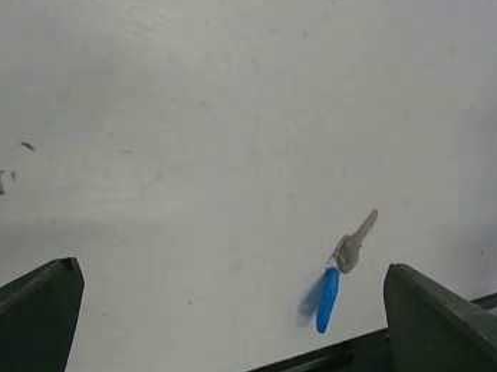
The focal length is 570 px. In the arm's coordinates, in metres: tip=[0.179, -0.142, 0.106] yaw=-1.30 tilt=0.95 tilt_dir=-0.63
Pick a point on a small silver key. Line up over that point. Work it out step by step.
Small silver key: at (345, 254)
Where the gripper would land: (48, 192)
Offset right in the image: about 0.203 m
Offset up in the image: about -0.094 m
Image right, in the arm's axes = (cos(yaw), sin(yaw)) = (cos(-1.30), sin(-1.30)) = (0.267, -0.964)
Image up, in the arm's axes = (-sin(yaw), cos(yaw)) = (0.964, 0.267)
Move = offset right * image right + offset up * image up = 0.203 * (0.267, -0.964) + (-0.094) * (0.964, 0.267) = (-0.036, -0.221) m
New position = tip + move = (0.179, -0.142) + (-0.036, -0.221) = (0.143, -0.363) m
Distance to move = sqrt((-0.036)^2 + (-0.221)^2) = 0.224 m
Lined up to begin with (within 0.02 m)? 0.224 >= 0.02, so no
